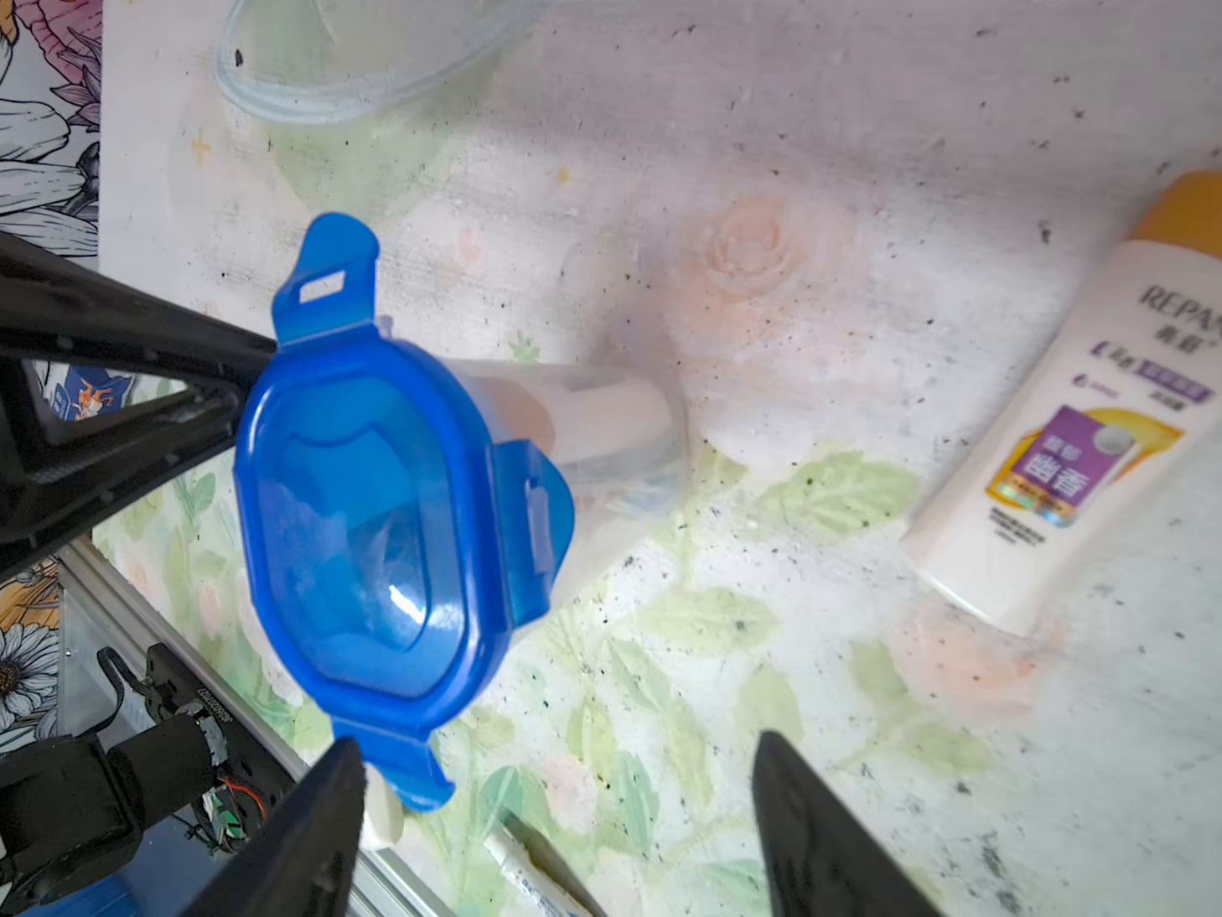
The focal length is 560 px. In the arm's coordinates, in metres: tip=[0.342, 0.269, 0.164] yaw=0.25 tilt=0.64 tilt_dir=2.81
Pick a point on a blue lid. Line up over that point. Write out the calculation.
Blue lid: pixel (411, 524)
Spot straight below the gripper: (760, 531)
Error right in the picture ≈ -0.034 m
Error up in the picture ≈ 0.031 m
Picture right, in the arm's axes = (cos(yaw), sin(yaw)) = (cos(0.25), sin(0.25)) = (0.969, 0.247)
Picture up, in the arm's axes = (-sin(yaw), cos(yaw)) = (-0.247, 0.969)
Move = error right × picture right + error up × picture up = -0.034 × (0.969, 0.247) + 0.031 × (-0.247, 0.969) = (-0.041, 0.022) m
Target = tip + move = (0.342, 0.269) + (-0.041, 0.022) = (0.301, 0.291) m
Length of the move = √((-0.041)² + 0.022²) = 0.047 m
Lined up to begin with (within 0.02 m)? 0.047 ≥ 0.02, so no
